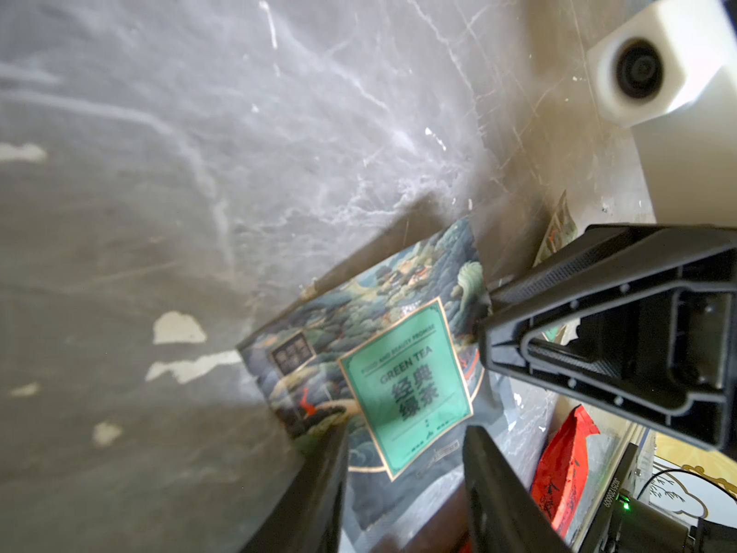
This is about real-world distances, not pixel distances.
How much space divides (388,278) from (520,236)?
0.312ft

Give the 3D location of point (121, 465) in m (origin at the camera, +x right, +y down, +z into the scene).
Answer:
(-0.050, 0.036, 0.070)

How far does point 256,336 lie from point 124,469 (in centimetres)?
3.4

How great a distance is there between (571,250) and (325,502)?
124mm

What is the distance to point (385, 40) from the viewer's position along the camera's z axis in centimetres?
9.5

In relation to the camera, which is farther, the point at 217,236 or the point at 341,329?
the point at 341,329

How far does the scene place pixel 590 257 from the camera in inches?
4.60

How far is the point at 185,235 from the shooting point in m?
0.071

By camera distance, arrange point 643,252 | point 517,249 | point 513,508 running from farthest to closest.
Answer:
point 517,249
point 643,252
point 513,508

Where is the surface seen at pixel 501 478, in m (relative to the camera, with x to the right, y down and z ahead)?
(0.031, 0.044, 0.070)

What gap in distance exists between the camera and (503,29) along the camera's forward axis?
0.129 metres

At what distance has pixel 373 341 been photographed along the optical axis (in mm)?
100

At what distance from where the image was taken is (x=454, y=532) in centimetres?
14.9

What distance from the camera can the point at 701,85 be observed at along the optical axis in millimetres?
89

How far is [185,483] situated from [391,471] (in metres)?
0.063

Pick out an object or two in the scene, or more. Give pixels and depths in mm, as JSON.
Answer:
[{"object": "green tea bag", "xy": [405, 378], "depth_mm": 105}]

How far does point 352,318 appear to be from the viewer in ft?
0.317

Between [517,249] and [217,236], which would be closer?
[217,236]
